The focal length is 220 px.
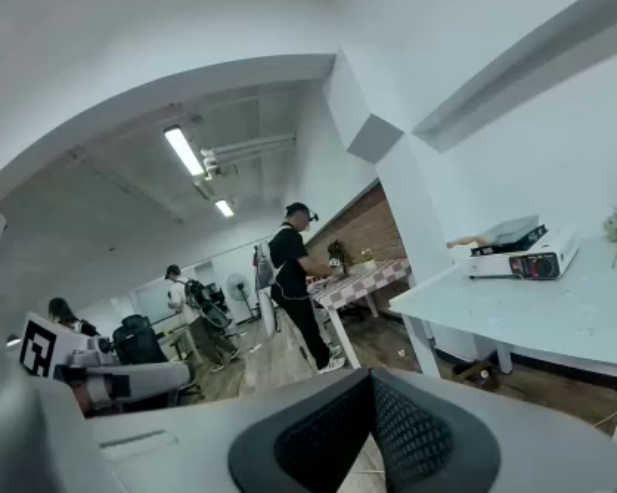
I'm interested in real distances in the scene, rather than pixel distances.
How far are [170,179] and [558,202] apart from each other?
4.823m

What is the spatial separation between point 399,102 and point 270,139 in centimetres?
241.2

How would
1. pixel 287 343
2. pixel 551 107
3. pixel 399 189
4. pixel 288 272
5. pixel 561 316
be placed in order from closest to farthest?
pixel 561 316 → pixel 551 107 → pixel 399 189 → pixel 288 272 → pixel 287 343

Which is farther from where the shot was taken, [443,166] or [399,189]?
[399,189]

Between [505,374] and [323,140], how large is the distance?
248.0cm

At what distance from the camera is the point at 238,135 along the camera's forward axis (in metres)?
3.148

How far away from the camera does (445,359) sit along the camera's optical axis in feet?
4.092

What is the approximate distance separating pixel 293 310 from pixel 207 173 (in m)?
2.638

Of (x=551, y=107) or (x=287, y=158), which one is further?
(x=287, y=158)

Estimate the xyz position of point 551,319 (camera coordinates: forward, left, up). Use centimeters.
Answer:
(23.7, -42.9, -13.1)

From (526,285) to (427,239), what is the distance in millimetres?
747

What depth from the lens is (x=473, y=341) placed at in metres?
0.937

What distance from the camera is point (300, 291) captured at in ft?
6.088

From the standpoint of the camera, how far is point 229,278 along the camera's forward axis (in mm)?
4930

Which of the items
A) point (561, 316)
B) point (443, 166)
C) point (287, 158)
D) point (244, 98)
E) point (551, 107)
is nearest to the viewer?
point (561, 316)

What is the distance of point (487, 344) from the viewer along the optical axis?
3.048ft

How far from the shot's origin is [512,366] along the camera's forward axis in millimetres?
810

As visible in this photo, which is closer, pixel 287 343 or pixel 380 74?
pixel 380 74

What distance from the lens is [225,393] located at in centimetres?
233.4

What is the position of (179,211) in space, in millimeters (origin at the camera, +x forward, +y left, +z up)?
(4961, 2922, 784)

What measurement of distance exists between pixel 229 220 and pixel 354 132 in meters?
4.719

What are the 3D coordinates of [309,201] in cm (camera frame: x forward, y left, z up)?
(350.3, 0.0, 70.0)

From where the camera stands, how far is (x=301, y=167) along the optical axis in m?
3.290
